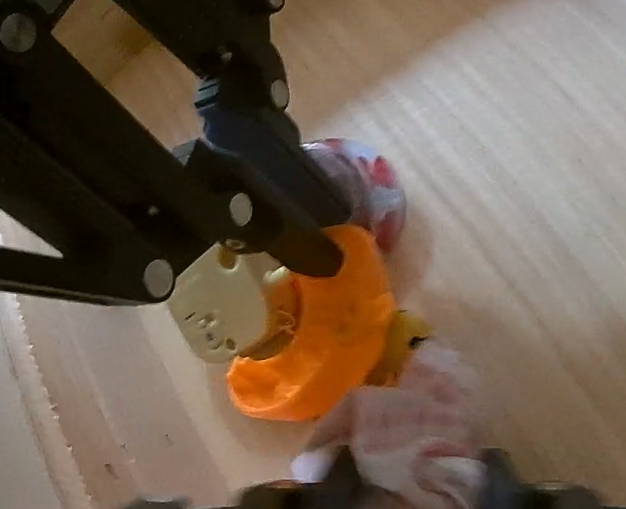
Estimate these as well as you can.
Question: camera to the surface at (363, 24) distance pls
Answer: 23.4 cm

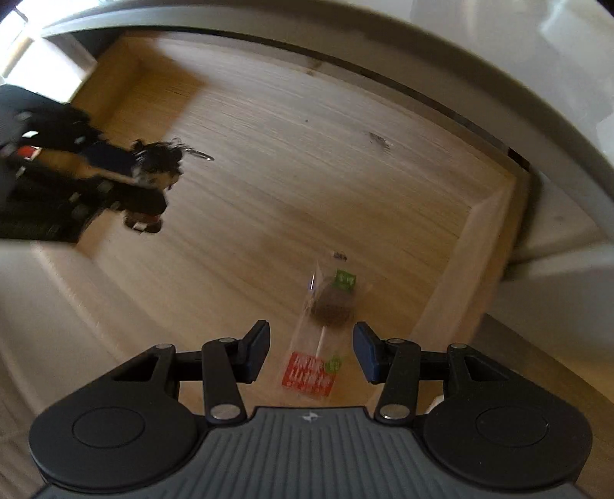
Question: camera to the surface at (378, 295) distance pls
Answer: 23.7 cm

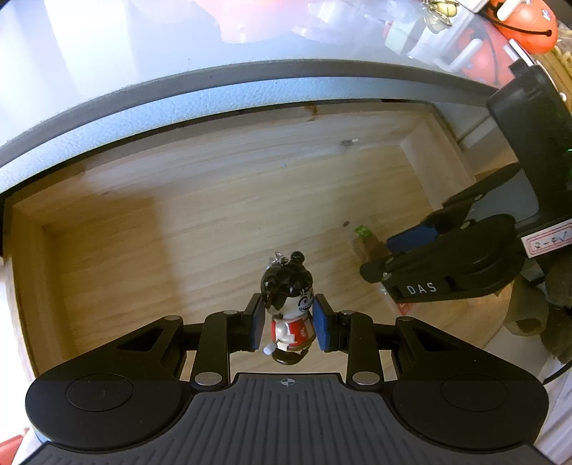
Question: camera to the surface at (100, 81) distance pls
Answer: 10.6 cm

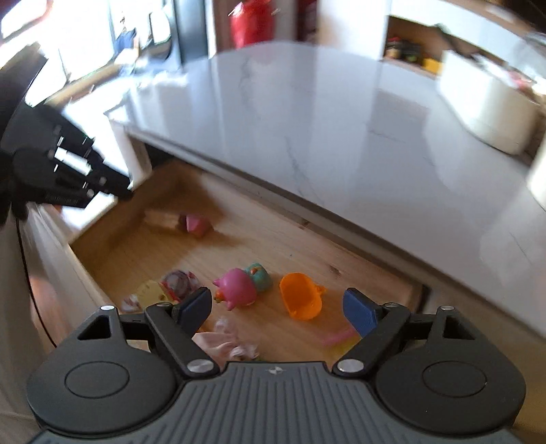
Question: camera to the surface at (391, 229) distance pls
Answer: 17.2 cm

